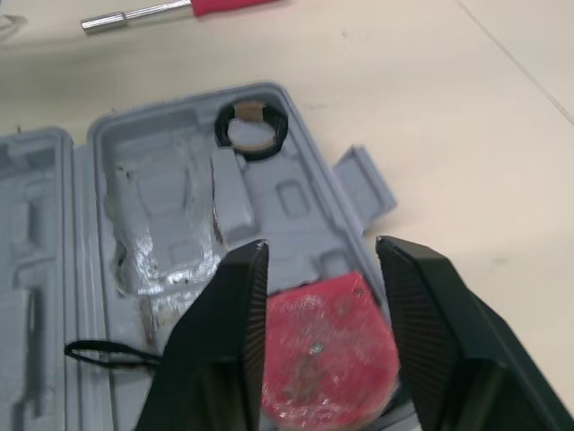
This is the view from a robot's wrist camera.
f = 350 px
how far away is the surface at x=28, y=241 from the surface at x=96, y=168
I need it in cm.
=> 4.9 centimeters or so.
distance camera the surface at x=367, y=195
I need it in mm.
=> Approximately 173 millimeters.
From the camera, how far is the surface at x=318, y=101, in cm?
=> Roughly 24.4 centimeters.
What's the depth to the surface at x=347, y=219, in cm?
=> Roughly 17.3 centimeters from the viewpoint.
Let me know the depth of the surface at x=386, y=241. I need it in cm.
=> 9.7 centimeters from the camera.
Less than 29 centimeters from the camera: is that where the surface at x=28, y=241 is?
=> yes
